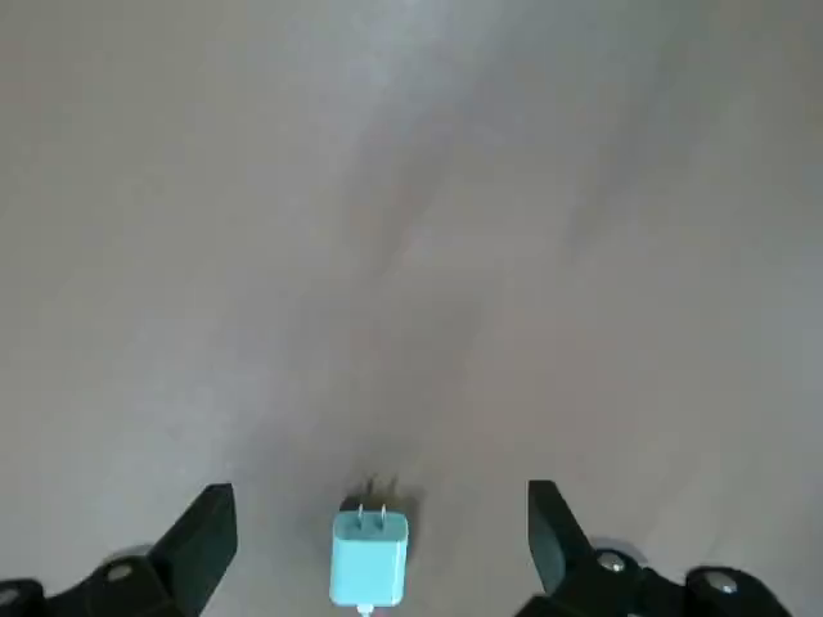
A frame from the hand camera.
The horizontal and vertical correction to target the charger is 1.6 centimetres to the left and 8.5 centimetres down.
